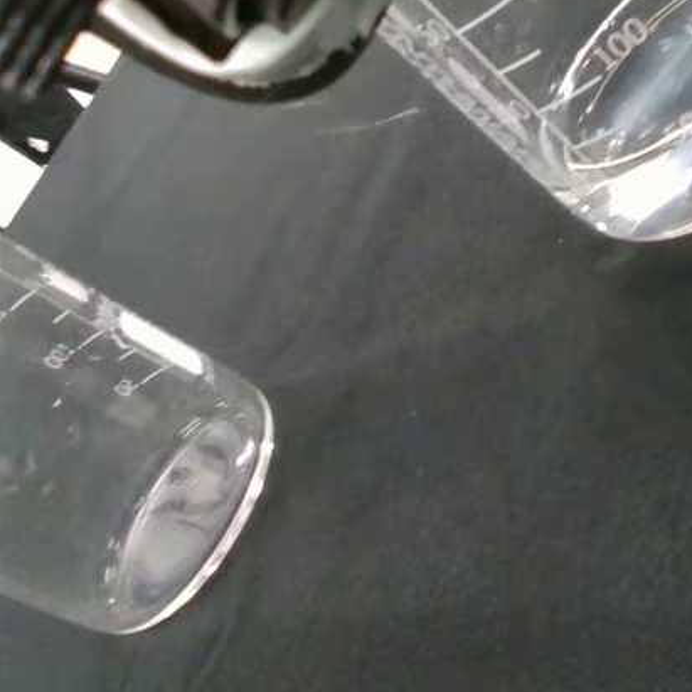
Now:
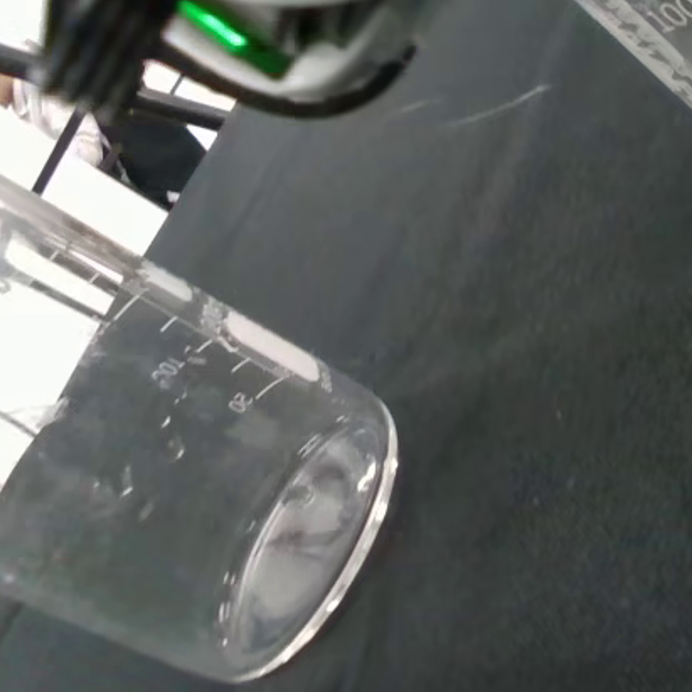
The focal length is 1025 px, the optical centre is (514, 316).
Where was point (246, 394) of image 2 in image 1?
[132, 380]
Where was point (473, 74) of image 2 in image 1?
[354, 83]
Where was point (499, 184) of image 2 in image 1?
[372, 196]
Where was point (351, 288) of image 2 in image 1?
[231, 278]
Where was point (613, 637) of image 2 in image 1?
[444, 596]
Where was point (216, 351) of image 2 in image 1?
[106, 342]
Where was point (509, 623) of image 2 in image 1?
[362, 585]
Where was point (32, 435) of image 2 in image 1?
out of view
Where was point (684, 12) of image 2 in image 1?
[519, 111]
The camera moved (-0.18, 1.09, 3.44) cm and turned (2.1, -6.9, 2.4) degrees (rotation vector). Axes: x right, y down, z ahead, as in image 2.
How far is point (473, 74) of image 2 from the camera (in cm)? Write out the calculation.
Same point in image 1: (354, 83)
Lens distortion: small
With the camera's turn undone = (354, 83) rotated by (-2.1, 6.9, -2.4) degrees = (471, 129)
Shift in y = 129 - 74 = 55 px
Pixels from centre = 129 - 316 = -187 px
Depth = (focal length · move down - pixels from centre · move ahead) / shift = (1025 · 1.09 - (-187) · 3.44) / 55 = (1117.25 - (-643.28)) / 55 = 1760.53 / 55 = 32.0 cm
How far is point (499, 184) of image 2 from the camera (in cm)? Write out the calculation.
Same point in image 1: (372, 196)
Lens distortion: small
With the camera's turn undone = (372, 196) rotated by (-2.1, 6.9, -2.4) degrees = (493, 238)
Shift in y = 238 - 184 = 54 px
Pixels from centre = 238 - 316 = -78 px
Depth = (focal length · move down - pixels from centre · move ahead) / shift = (1025 · 1.09 - (-78) · 3.44) / 54 = (1117.25 - (-268.32)) / 54 = 1385.57 / 54 = 25.7 cm
